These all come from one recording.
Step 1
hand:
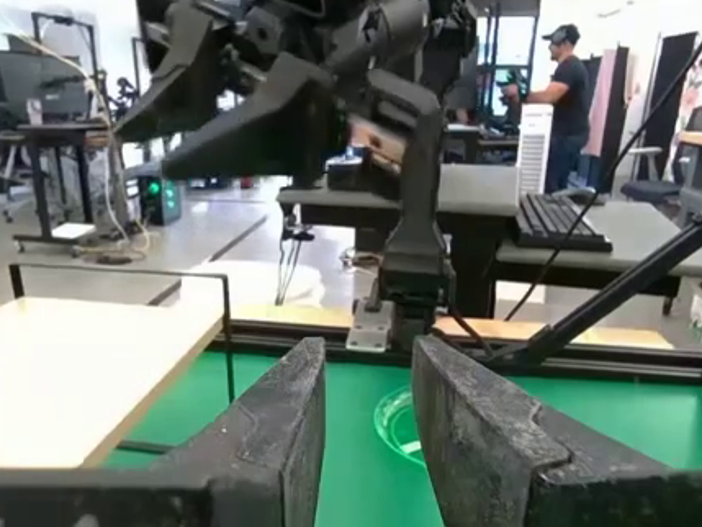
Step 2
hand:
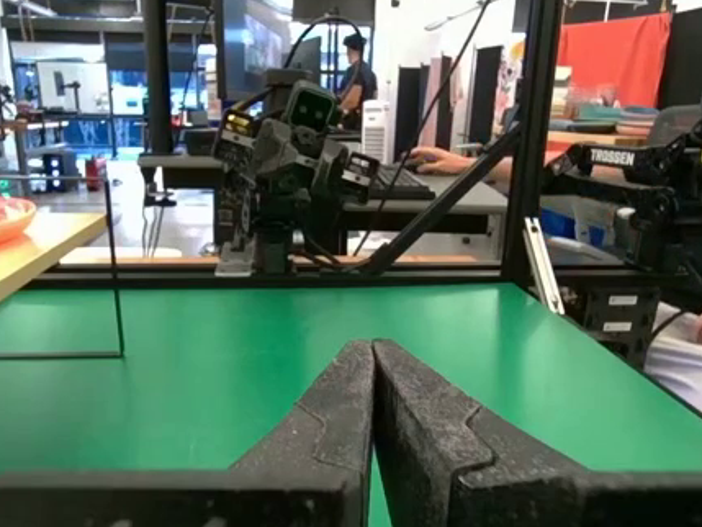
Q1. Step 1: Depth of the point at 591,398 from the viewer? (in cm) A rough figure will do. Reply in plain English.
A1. Roughly 59 centimeters from the viewpoint.

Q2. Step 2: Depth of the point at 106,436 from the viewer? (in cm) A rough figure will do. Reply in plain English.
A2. Estimated at 40 centimeters.

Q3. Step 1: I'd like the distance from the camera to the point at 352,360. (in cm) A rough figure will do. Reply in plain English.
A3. 67 centimeters, roughly.

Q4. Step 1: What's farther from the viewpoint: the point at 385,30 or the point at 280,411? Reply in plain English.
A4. The point at 385,30 is deeper.

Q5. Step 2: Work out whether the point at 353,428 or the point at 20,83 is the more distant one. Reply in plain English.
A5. The farther one is the point at 20,83.

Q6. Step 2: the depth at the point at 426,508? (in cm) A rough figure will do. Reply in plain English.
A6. About 7 centimeters.

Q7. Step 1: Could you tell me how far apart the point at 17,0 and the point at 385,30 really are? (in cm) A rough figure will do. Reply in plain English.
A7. Looks like 582 centimeters.

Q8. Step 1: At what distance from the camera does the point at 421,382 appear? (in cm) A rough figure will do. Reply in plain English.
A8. Somewhere near 10 centimeters.

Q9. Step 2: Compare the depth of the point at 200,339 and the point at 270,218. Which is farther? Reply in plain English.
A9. The point at 270,218 sits farther back.

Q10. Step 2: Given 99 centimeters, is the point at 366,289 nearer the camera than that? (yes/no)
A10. yes

